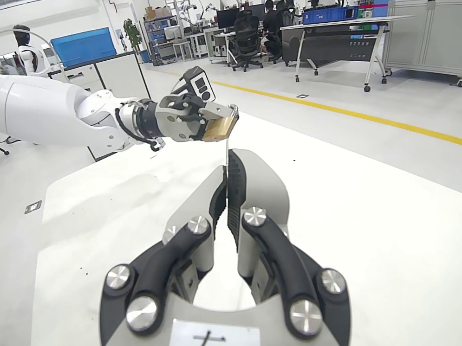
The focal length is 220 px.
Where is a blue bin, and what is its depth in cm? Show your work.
Position in the image: (94, 45)
Opposite edges: (57, 53), (111, 39)
Size in pixels = sqrt((111 - 57)^2 + (53 - 39)^2) = 56 px
Physical size ≈ 51.4 cm
Distance = focal length * physical size / size in pixels = 220 * 51.4 / 56 = 201.9 cm
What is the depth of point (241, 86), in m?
3.914
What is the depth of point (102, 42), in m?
2.091
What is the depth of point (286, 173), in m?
0.423
